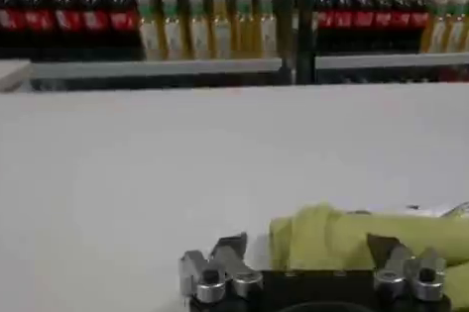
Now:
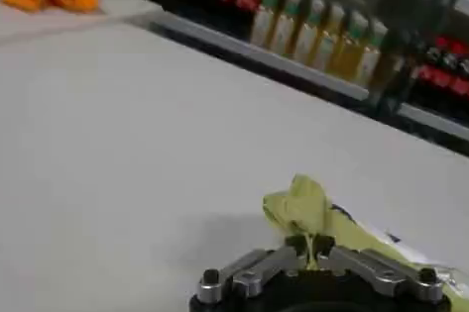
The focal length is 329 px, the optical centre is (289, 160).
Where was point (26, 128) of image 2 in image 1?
out of view
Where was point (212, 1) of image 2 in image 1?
[88, 34]
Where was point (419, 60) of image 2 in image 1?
[315, 10]
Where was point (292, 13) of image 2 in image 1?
[174, 14]
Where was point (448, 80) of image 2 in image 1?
[350, 17]
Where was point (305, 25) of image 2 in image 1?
[194, 20]
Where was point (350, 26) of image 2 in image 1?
[237, 4]
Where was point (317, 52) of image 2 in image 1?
[216, 43]
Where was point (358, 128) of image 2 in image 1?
[262, 101]
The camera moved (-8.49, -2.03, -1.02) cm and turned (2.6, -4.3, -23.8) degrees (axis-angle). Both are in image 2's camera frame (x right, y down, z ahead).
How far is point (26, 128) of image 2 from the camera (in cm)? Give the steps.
Same point in image 1: out of view, so can't triangulate
Depth ≈ 26.8 cm
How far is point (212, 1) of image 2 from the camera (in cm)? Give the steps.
Same point in image 1: (88, 34)
Lens distortion: small
With the camera's turn undone = (88, 34) rotated by (-2.6, 4.3, 23.8) degrees = (184, -7)
Shift in x = 184 - 212 = -28 px
Pixels from centre = 184 - 289 = -105 px
Depth = (focal length * move right - pixels from centre * move ahead) / shift = (329 * (-8.49) - (-105) * (-1.02)) / (-28) = (-2793.21 - 107.1) / (-28) = -2900.31 / (-28) = 103.6 cm
